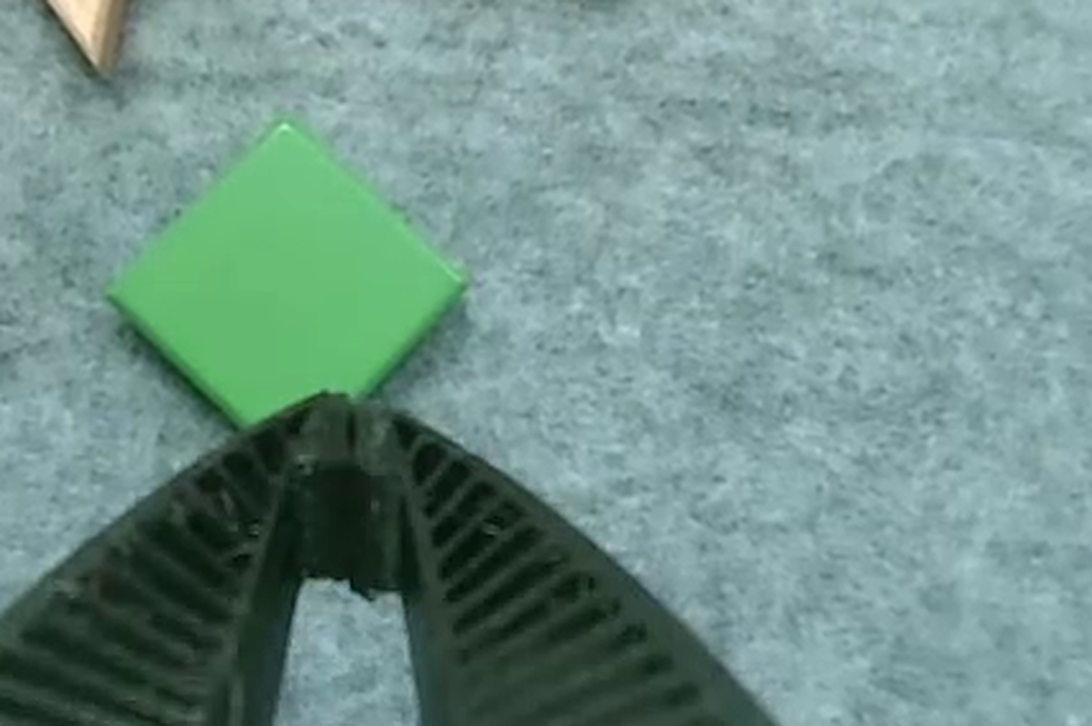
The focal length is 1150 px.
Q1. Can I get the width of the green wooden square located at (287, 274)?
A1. ~35 mm

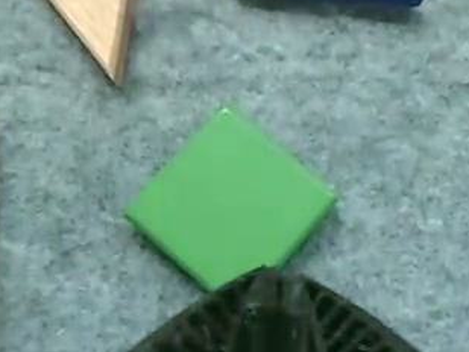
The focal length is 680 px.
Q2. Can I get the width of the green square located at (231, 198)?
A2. ~36 mm

